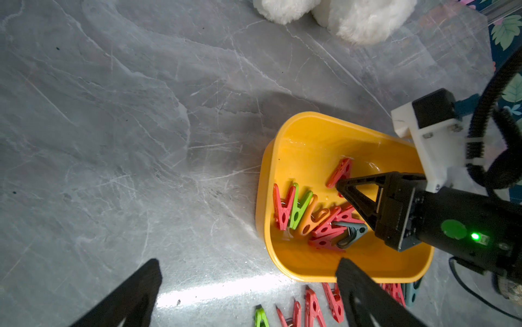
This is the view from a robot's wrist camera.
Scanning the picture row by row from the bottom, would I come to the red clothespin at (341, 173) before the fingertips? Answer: no
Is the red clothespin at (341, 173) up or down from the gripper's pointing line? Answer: down
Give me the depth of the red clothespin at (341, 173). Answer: 26.9 cm
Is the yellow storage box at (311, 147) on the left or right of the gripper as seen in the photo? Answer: right
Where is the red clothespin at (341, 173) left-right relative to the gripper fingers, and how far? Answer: 13.1 cm to the right
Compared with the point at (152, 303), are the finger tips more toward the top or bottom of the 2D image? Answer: top
